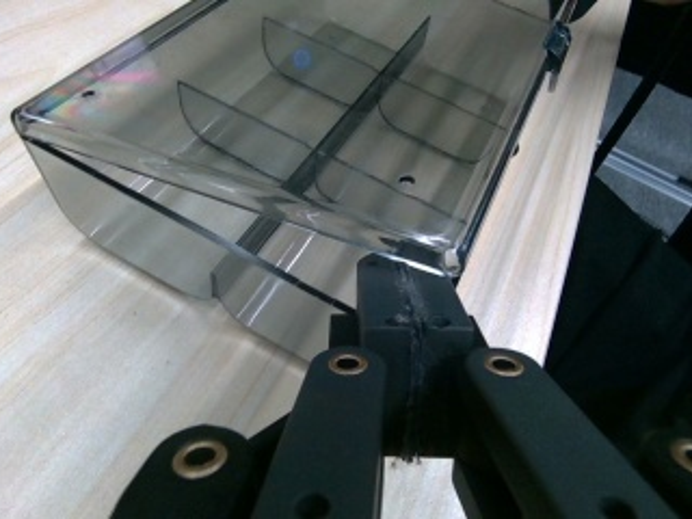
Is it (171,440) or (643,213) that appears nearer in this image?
(171,440)

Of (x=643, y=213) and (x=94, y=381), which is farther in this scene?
(x=643, y=213)

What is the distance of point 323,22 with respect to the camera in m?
0.260

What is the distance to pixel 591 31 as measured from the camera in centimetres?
31.7

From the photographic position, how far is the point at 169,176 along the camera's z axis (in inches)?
5.03

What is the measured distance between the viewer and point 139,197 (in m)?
0.128

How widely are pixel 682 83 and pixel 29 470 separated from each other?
1614 mm

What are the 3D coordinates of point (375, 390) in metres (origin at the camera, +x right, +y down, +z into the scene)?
(0.004, 0.018, 0.066)

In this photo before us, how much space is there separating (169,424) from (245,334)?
35 millimetres

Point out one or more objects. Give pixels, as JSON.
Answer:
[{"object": "box", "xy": [329, 130]}]

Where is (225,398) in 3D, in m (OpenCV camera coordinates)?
(-0.036, 0.042, 0.142)

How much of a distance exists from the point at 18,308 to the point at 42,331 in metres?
0.012

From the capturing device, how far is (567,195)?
0.719ft

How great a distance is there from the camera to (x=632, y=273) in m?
0.297

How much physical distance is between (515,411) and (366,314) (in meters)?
0.030

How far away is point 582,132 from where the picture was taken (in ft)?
0.818

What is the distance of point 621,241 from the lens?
31.6 centimetres

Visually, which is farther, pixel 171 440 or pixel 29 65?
pixel 29 65
